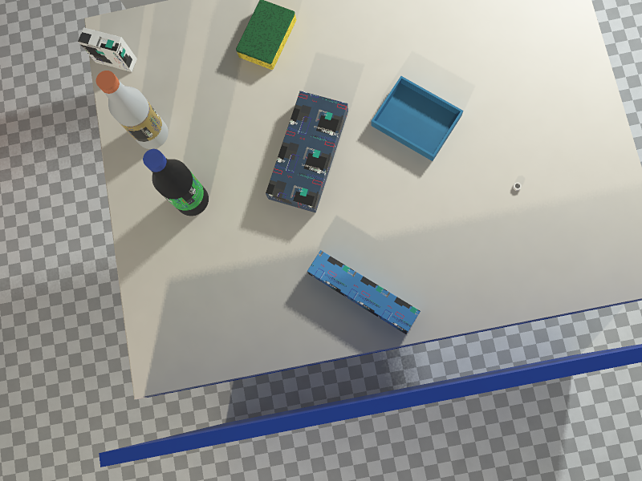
does the camera sit more than 2.7 ft from the sponge at [266, 34] Answer: Yes
From where this photo was taken, how far away is the point at [306, 131]? Answer: 4.0 ft
If I'm looking through this camera, how far away is the box at [107, 49]? Answer: 4.1 ft
Depth of the point at [270, 23] from the viewer? Answer: 4.2 ft
Find the depth of the point at [121, 114]. Answer: 3.7 ft
Seen from the camera, which is farther off, the point at [80, 53] or the point at [440, 311]? Answer: The point at [80, 53]
Depth reading at the tray at [416, 118]? Answer: 4.1 ft
Guess how far the point at [249, 49] is from the lens. Answer: 4.2 ft
